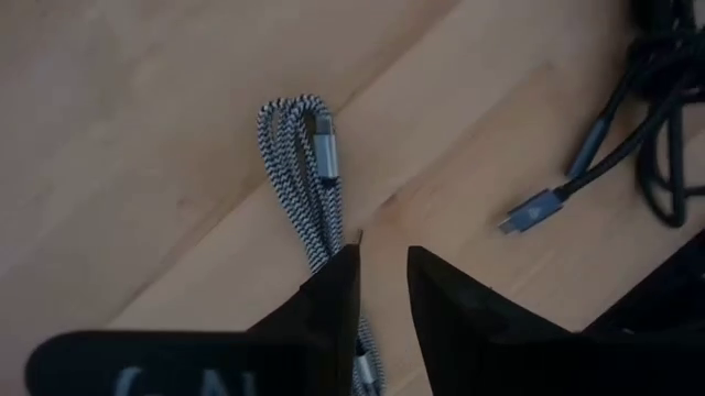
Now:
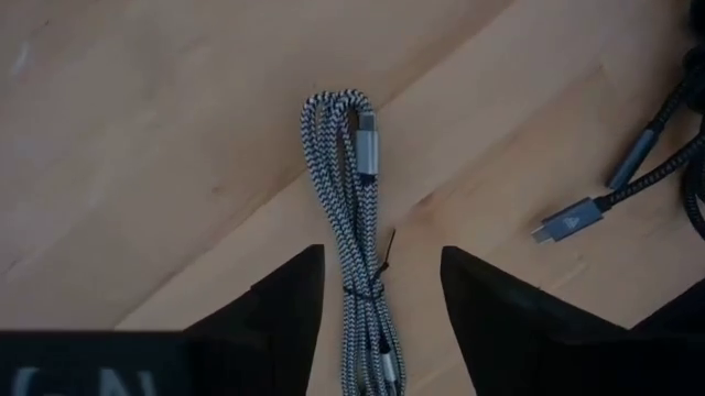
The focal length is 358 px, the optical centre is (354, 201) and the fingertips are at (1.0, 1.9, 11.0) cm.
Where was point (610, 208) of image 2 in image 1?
[570, 197]
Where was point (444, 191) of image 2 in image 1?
[408, 191]
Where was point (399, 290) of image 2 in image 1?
[370, 293]
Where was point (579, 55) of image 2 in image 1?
[527, 52]
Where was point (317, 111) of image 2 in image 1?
[274, 118]
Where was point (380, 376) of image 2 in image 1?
[357, 379]
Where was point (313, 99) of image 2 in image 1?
[268, 106]
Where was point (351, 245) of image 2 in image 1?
[318, 249]
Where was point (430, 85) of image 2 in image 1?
[388, 85]
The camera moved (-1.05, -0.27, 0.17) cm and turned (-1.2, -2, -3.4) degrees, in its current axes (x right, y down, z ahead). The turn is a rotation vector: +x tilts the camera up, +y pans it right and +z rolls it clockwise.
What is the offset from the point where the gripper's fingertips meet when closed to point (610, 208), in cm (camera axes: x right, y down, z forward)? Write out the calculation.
Same point in image 1: (570, 197)
Lens distortion: small, but the point shifts too little to triangulate reliably
Depth ≈ 17.3 cm
Right of the camera = (x - centre x) · depth / focal length = (610 - 354) · 17.3 / 358 = 12.4 cm
Down from the camera = (y - centre y) · depth / focal length = (208 - 201) · 17.3 / 358 = 0.3 cm
From the fingertips = (right, down, depth) - fingertips = (12.4, 0.3, 17.3) - (1.0, 1.9, 11.0) = (11.4, -1.6, 6.3) cm
Between the fingers? no
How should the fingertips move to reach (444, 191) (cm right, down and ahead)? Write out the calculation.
Same point in image 1: (408, 191)
Lens distortion: small
Without the rotation = (408, 191) rotated by (1.2, 2, 3.4) degrees = (422, 187)
Parallax in x = 422 - 444 = -22 px
Pixels from centre = 422 - 354 = 68 px
Depth = (focal length · move right - pixels from centre · move ahead) / parallax = (358 · (-1.05) - 68 · 0.17) / (-22) = (-375.9 - 11.56) / (-22) = -387.46 / (-22) = 17.6 cm
Right of the camera = (x - centre x) · depth / focal length = (444 - 354) · 17.6 / 358 = 4.4 cm
Down from the camera = (y - centre y) · depth / focal length = (191 - 201) · 17.6 / 358 = -0.5 cm
From the fingertips = (right, down, depth) - fingertips = (4.4, -0.5, 17.6) - (1.0, 1.9, 11.0) = (3.4, -2.4, 6.6) cm
Between the fingers? no
